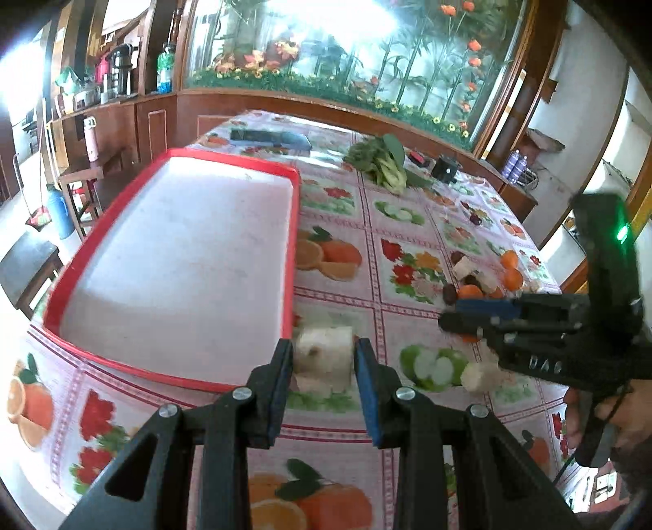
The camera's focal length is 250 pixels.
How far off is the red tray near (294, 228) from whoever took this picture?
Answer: 23.7cm
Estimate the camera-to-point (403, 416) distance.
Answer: 7.0cm
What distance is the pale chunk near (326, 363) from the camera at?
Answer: 10.8cm
